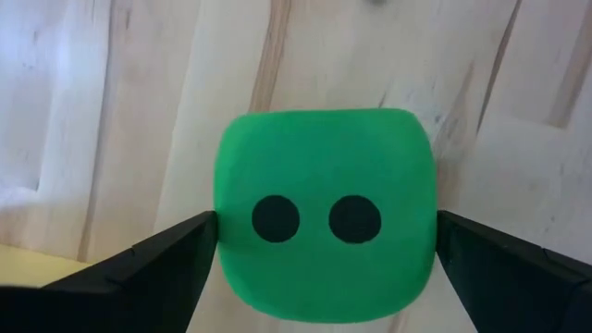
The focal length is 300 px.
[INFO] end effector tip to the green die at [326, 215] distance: 8 millimetres
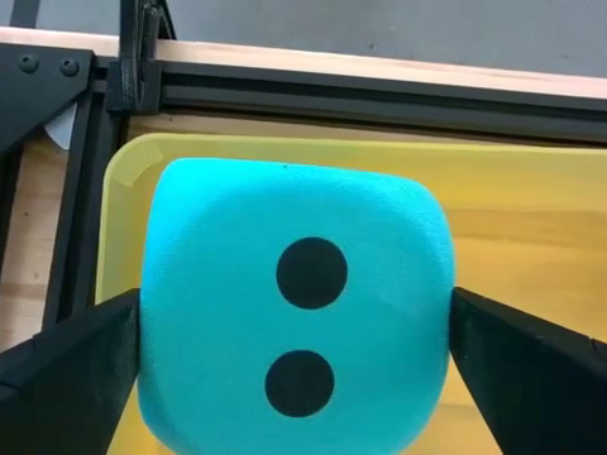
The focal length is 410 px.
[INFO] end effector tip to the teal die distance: 13 millimetres
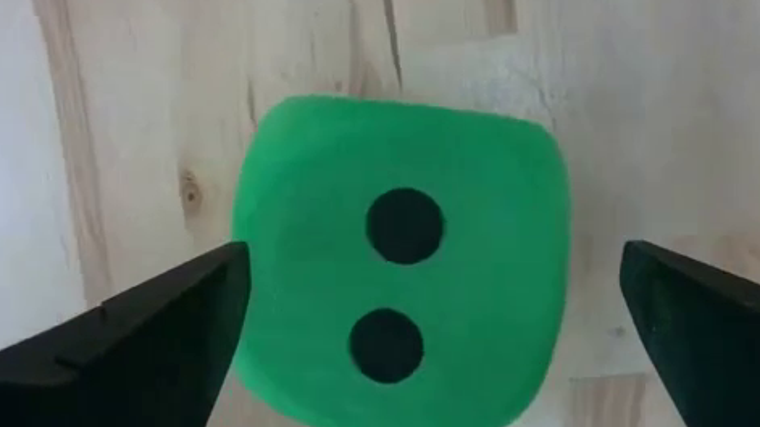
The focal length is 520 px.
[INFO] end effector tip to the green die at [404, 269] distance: 9 millimetres
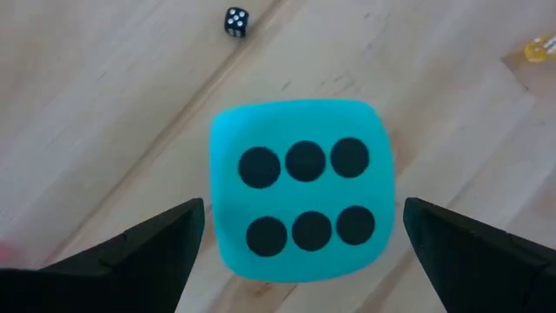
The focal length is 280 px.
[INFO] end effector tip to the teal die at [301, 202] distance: 7 millimetres
